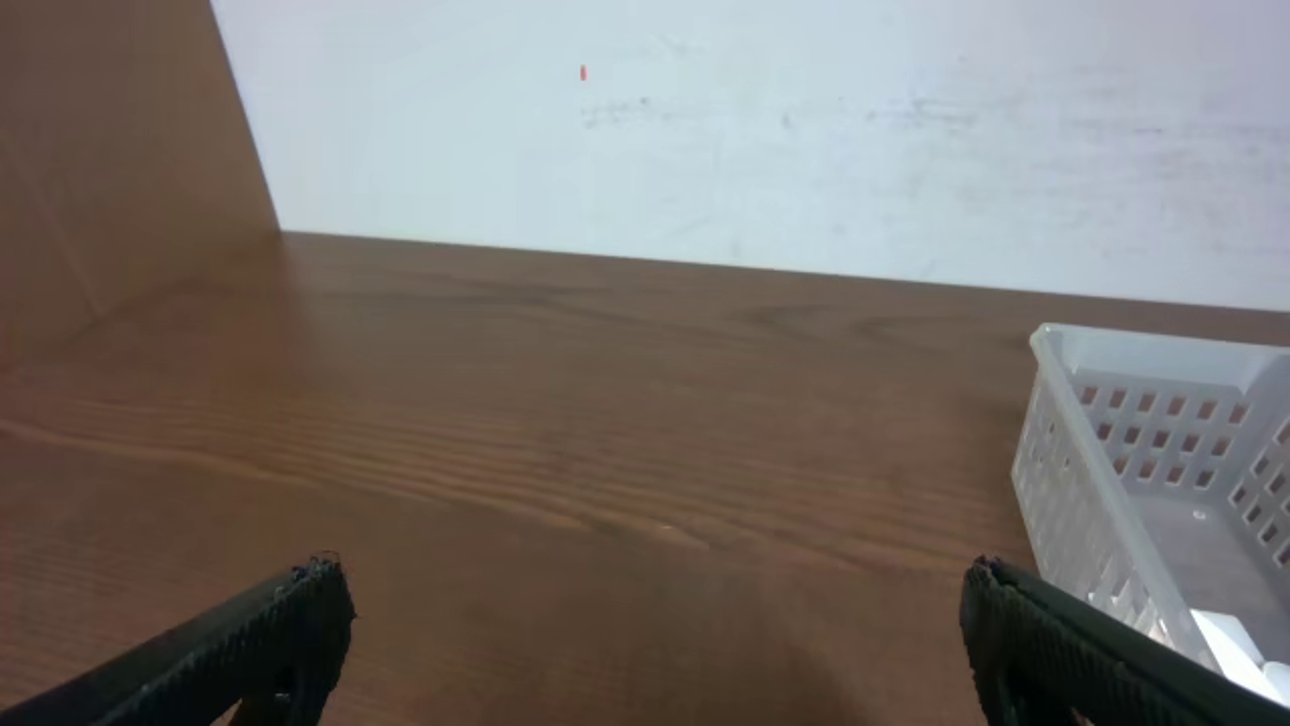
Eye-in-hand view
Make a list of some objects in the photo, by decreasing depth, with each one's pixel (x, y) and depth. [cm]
white object: [1107, 148], 49.0 cm
white plastic basket: [1151, 472], 35.0 cm
white object: [1238, 658], 27.6 cm

